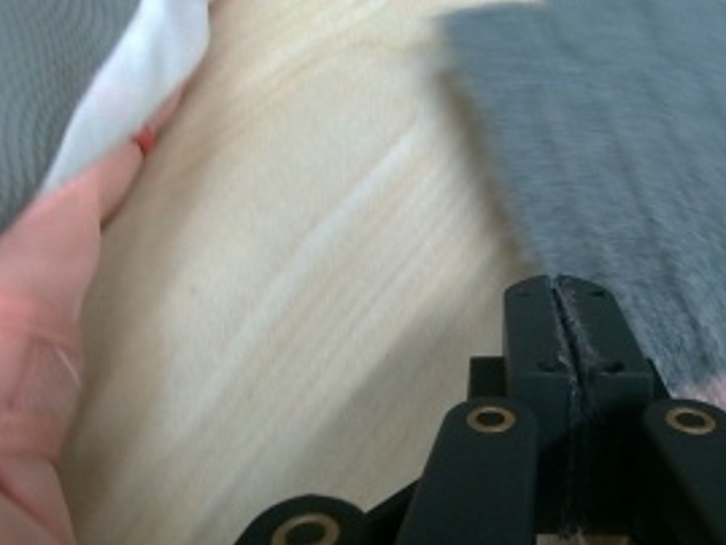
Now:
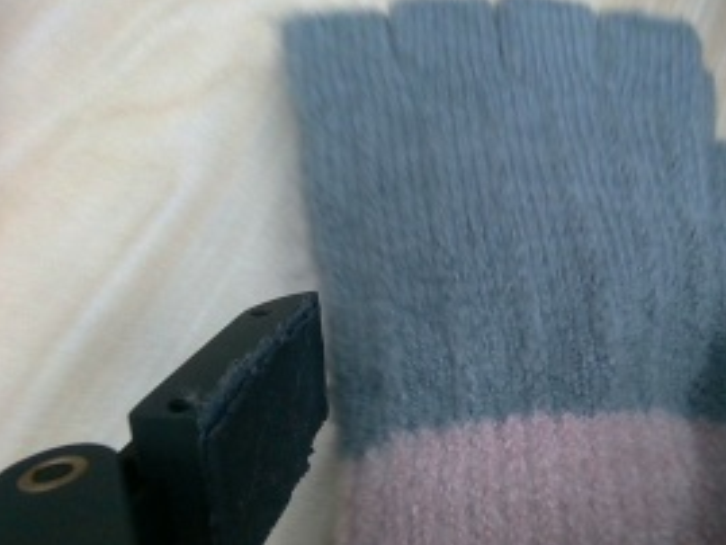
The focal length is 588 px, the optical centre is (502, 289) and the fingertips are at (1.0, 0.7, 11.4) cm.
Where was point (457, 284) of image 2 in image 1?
[682, 256]
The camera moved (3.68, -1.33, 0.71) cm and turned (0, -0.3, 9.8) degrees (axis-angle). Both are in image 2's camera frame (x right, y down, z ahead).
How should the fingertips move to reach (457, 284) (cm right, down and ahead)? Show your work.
Match in image 1: (682, 256)
Lens distortion: small
Corrected for the turn = (682, 256) rotated by (0, 0.3, -9.8) degrees = (677, 225)
Shift in x = 677 - 457 = 220 px
Pixels from centre = 677 - 502 = 175 px
Depth = (focal length · move right - pixels from centre · move ahead) / shift = (588 · 3.68 - 175 · 0.71) / 220 = (2163.84 - 124.25) / 220 = 2039.59 / 220 = 9.3 cm
Right of the camera = (x - centre x) · depth / focal length = (457 - 502) · 9.3 / 588 = -0.7 cm
Down from the camera = (y - centre y) · depth / focal length = (284 - 289) · 9.3 / 588 = -0.1 cm
From the fingertips = (right, down, depth) - fingertips = (-0.7, -0.1, 9.3) - (1.0, 0.7, 11.4) = (-1.7, -0.8, -2.1) cm
Between the fingers? maybe
